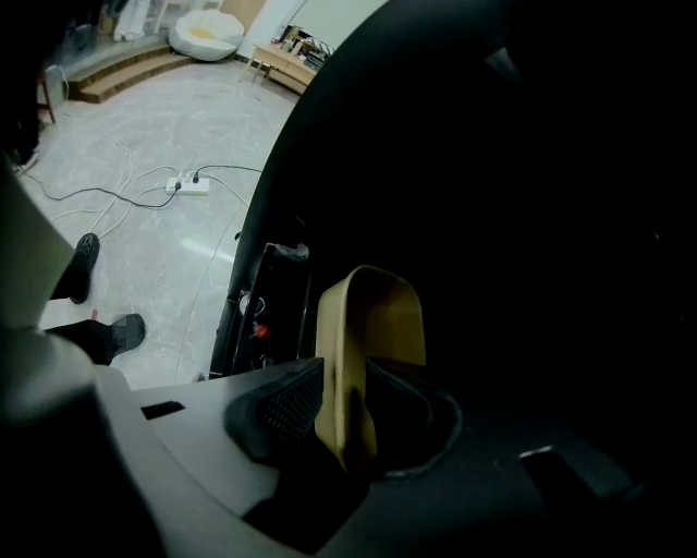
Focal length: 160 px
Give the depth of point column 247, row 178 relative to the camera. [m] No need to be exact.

0.80m

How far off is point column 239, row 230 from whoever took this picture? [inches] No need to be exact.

28in

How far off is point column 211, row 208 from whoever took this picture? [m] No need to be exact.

0.64m

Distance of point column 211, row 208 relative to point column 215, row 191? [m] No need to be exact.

0.11m

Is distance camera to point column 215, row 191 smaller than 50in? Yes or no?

yes

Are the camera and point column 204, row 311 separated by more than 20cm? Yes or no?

yes

